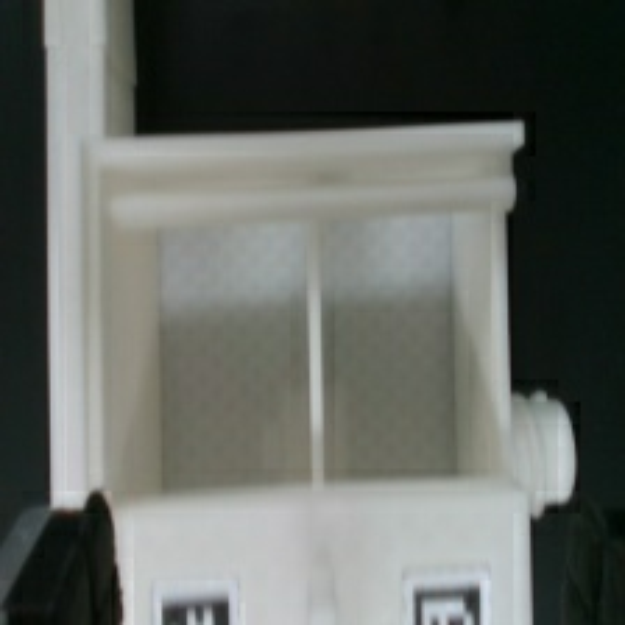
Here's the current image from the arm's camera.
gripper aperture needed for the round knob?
0.024 m

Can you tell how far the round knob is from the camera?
0.152 m

